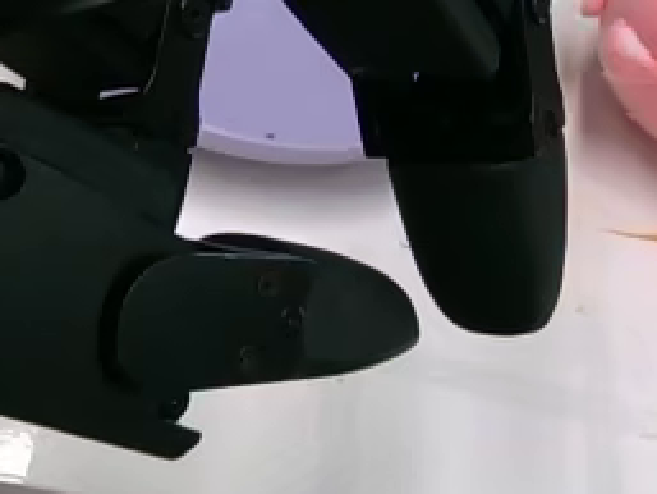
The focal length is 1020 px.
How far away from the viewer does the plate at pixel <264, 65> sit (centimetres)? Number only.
37.9
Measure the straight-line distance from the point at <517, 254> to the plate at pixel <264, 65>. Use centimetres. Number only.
26.0
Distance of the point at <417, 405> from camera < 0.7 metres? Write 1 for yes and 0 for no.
1
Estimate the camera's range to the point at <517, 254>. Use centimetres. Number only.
13.3
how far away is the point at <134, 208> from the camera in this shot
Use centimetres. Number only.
10.8
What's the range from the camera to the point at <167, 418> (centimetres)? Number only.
11.0
